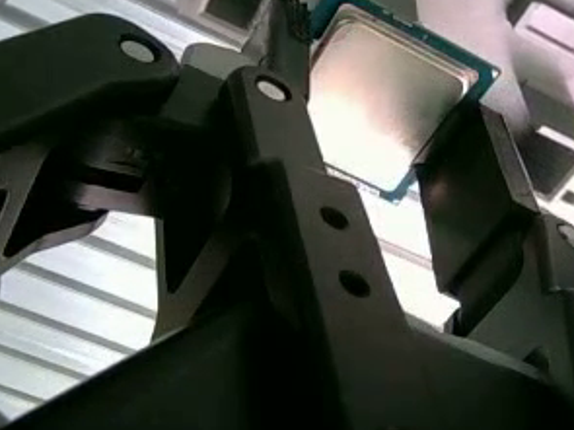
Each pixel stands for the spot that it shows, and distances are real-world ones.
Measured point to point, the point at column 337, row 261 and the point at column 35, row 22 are 13.3 inches apart.
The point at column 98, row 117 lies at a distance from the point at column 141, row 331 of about 16.8 inches.
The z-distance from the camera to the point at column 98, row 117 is 4.0 inches.
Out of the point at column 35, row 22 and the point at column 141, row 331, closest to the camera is the point at column 35, row 22.
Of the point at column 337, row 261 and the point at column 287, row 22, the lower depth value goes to the point at column 337, row 261.
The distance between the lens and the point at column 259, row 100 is 4.3 inches.
